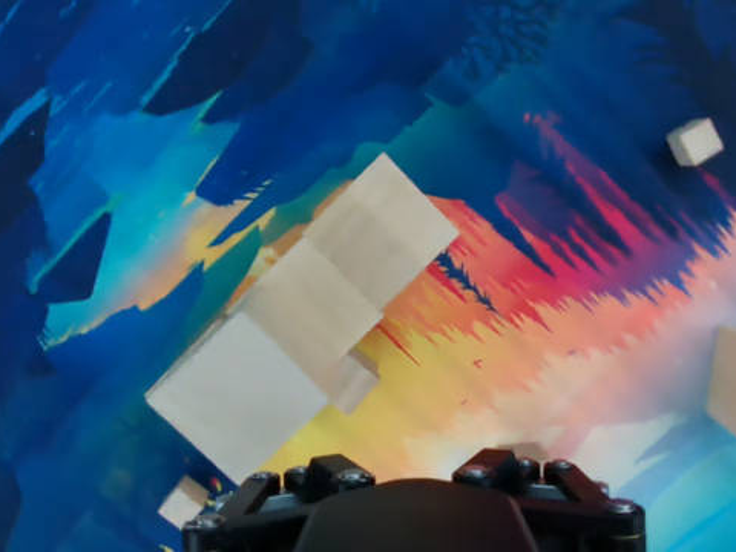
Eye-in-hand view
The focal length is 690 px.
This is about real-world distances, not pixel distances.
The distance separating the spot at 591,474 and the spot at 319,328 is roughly 21.6 centimetres.
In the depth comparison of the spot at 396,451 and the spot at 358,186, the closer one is the spot at 358,186.
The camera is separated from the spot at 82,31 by 40.2 centimetres.
